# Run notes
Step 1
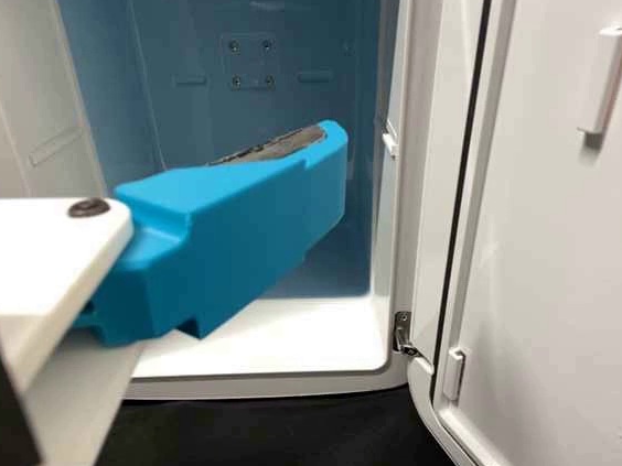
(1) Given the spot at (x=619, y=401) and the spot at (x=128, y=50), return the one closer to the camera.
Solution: spot at (x=619, y=401)
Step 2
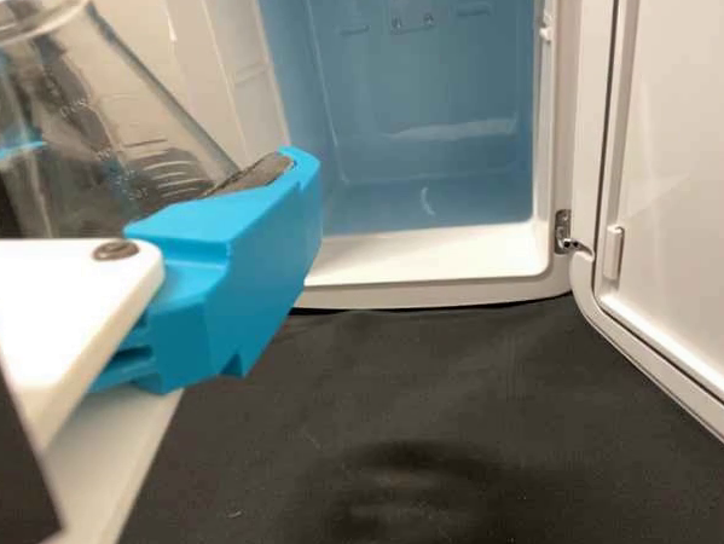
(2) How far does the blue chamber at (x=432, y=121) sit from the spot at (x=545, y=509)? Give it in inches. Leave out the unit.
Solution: 15.5
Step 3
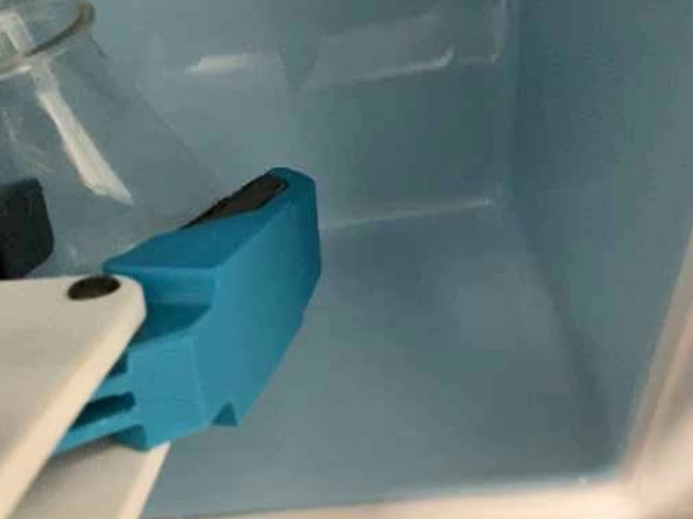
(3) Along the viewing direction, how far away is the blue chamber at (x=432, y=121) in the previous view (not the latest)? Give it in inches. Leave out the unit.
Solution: 21.4
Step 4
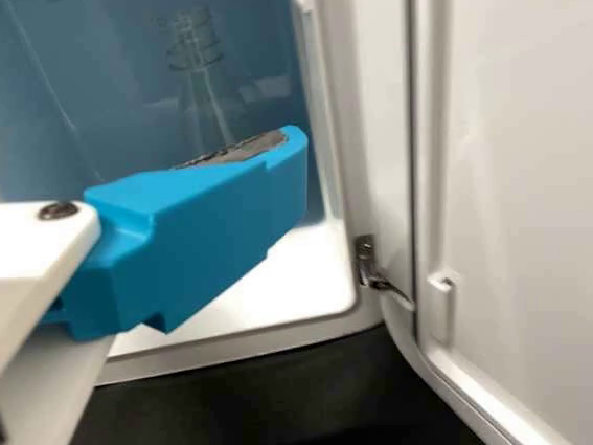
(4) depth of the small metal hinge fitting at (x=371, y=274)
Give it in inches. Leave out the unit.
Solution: 9.1
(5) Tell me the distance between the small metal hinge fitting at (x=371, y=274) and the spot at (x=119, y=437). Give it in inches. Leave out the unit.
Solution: 6.5
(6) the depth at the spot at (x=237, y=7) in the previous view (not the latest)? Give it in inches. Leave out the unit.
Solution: 7.6
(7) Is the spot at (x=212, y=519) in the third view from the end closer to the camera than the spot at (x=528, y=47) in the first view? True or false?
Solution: False.
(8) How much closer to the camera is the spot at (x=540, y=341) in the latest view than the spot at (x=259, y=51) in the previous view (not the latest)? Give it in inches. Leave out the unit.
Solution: 1.7
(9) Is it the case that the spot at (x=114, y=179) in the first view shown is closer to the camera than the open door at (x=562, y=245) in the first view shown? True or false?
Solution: False.
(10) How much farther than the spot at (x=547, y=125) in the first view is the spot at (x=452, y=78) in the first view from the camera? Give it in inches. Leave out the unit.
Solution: 1.4
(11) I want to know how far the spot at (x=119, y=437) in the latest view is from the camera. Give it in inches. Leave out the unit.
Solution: 9.9
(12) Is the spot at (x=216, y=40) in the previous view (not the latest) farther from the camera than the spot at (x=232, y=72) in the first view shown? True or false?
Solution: False.
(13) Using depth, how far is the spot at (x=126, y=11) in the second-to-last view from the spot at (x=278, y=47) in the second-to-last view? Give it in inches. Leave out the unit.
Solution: 2.0
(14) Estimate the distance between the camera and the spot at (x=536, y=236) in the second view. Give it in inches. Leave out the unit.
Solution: 16.6
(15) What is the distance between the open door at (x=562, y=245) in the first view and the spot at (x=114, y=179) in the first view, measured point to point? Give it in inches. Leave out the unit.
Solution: 12.5
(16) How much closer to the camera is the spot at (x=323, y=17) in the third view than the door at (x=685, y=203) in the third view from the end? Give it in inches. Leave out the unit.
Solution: 2.7
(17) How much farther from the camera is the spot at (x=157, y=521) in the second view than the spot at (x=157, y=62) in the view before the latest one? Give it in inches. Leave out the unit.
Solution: 3.8
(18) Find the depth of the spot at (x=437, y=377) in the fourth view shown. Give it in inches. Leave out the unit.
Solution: 8.7
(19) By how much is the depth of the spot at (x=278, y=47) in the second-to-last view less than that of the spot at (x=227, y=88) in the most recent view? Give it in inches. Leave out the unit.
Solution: 7.2
